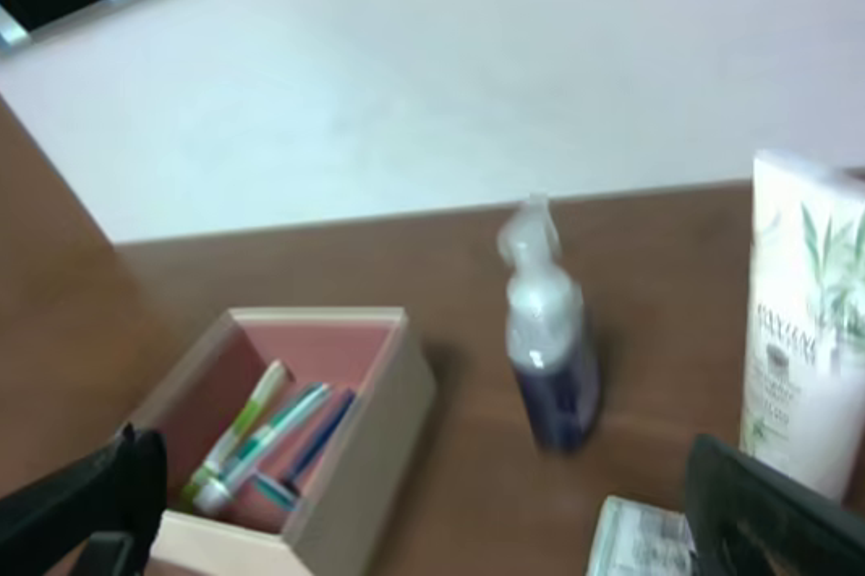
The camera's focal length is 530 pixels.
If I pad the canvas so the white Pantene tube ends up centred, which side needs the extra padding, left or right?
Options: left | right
right
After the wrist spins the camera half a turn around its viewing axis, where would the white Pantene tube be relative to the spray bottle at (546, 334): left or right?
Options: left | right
left
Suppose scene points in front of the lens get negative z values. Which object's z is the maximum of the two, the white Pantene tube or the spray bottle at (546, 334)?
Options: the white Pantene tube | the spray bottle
the white Pantene tube
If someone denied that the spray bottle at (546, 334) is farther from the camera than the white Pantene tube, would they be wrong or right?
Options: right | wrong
wrong
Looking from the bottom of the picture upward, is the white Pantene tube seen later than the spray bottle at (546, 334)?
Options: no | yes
yes
